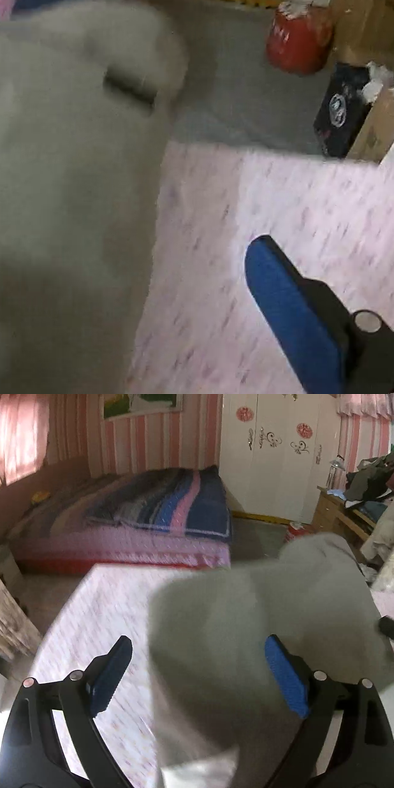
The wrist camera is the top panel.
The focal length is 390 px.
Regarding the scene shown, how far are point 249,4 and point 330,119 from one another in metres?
1.20

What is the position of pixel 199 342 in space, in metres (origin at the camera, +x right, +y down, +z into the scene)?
(0.005, 0.074, 0.191)

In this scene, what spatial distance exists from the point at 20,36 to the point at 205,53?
168.6 centimetres

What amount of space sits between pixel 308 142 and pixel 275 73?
0.45 m

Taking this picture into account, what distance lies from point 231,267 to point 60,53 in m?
0.15

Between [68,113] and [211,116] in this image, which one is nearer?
[68,113]

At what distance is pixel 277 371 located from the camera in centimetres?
18.7

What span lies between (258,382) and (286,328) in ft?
0.35

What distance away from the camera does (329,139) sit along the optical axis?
146.6 cm

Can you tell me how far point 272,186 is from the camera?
26.9 cm

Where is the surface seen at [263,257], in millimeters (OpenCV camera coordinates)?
(19, 17, 109)

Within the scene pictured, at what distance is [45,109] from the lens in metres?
0.17

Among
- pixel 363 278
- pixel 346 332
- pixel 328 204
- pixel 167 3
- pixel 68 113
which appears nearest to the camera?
pixel 346 332

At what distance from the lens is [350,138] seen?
4.288 ft

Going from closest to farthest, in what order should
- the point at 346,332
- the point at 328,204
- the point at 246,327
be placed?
the point at 346,332 < the point at 246,327 < the point at 328,204

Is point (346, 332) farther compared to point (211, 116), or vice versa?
point (211, 116)

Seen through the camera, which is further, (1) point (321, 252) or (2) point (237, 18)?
(2) point (237, 18)

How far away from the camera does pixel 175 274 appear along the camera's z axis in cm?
21.3

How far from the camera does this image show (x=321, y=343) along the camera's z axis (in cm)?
7.8

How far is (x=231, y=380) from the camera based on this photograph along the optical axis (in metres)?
0.18

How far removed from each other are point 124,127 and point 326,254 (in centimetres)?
14.8

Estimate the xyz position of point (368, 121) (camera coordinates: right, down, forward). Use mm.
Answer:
(564, -211, 1169)

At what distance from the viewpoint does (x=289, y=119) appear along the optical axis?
1.55 meters
